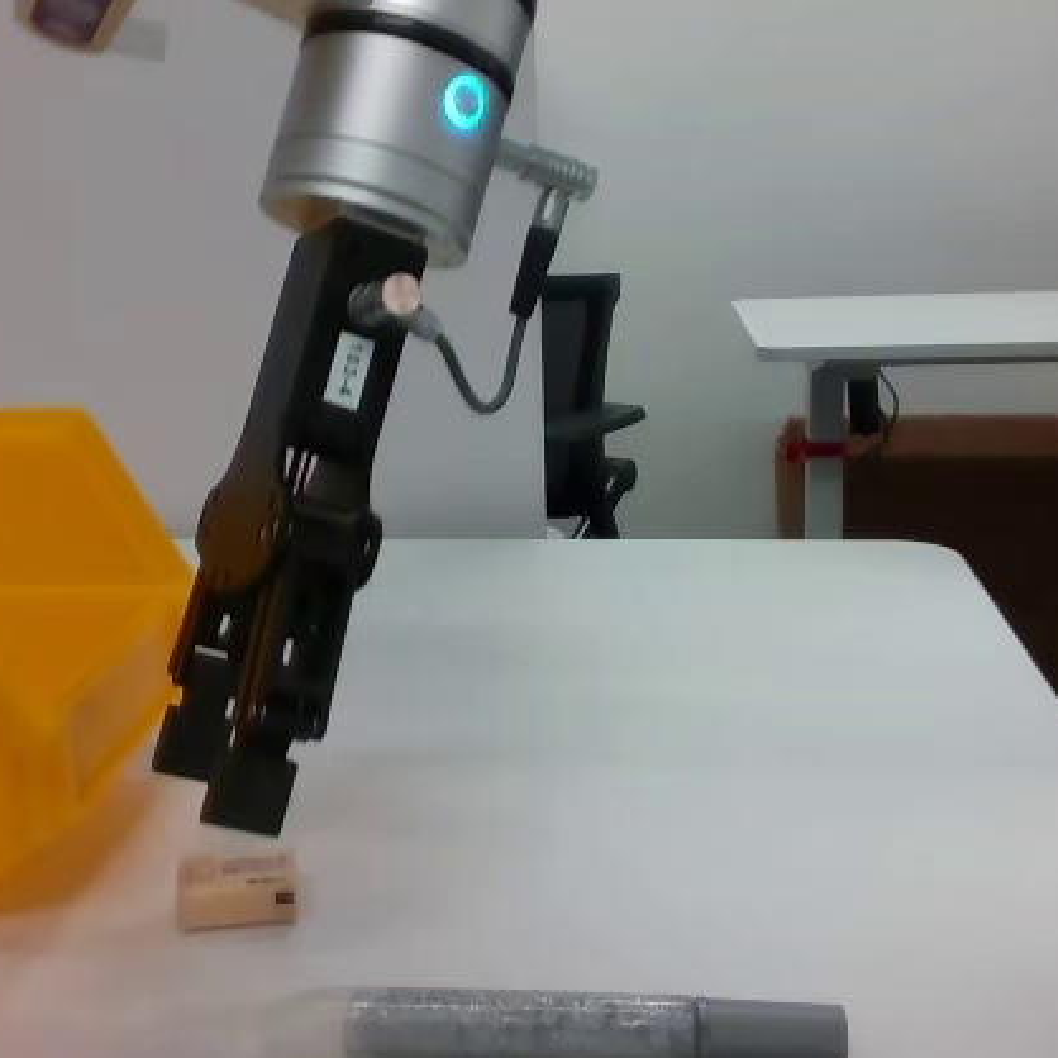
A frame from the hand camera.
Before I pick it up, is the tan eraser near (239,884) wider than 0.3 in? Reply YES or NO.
YES
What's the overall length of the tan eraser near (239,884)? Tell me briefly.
That's around 1.2 in.
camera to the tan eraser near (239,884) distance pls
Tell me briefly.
Estimated at 16.2 in.
